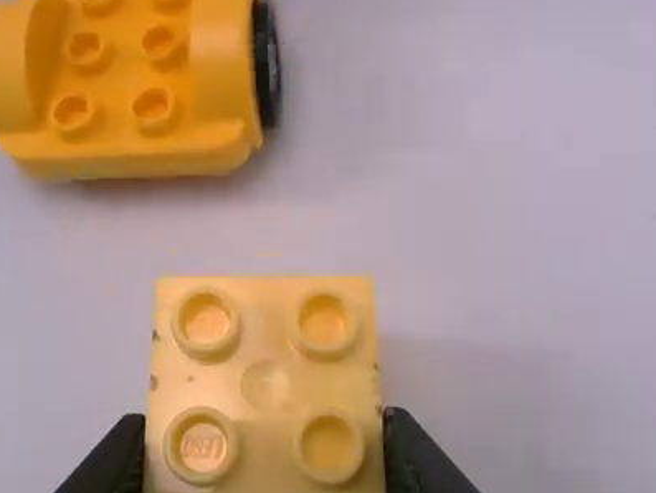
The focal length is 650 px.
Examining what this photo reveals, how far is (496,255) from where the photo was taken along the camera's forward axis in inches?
5.11

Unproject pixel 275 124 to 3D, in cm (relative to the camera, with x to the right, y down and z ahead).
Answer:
(-1.2, -2.7, 14.4)

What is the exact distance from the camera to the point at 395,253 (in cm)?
13.1

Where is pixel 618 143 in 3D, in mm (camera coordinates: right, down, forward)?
(59, -21, 139)

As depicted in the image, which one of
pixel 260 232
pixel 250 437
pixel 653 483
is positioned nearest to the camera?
pixel 250 437

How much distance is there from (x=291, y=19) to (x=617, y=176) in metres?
0.081

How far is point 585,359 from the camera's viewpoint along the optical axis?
12.1 cm

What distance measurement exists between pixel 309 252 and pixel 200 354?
0.155 feet

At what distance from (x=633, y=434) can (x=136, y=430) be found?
0.273 feet

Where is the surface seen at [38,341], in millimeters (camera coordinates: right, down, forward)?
(-58, 19, 126)

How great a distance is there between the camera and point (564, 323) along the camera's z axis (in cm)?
12.4

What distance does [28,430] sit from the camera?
0.119 metres

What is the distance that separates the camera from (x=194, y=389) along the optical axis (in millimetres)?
88

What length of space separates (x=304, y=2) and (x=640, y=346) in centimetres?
10.5

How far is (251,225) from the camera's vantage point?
0.134m

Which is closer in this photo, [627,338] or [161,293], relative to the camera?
[161,293]

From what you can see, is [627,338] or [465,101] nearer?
[627,338]

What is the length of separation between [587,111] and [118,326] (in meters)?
0.108

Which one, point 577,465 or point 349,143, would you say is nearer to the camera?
point 577,465

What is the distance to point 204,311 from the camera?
9.2 centimetres

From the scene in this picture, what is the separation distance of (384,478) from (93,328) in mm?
69

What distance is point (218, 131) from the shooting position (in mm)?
120

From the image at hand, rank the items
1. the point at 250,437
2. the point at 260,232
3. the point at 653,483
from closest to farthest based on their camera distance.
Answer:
1. the point at 250,437
2. the point at 653,483
3. the point at 260,232
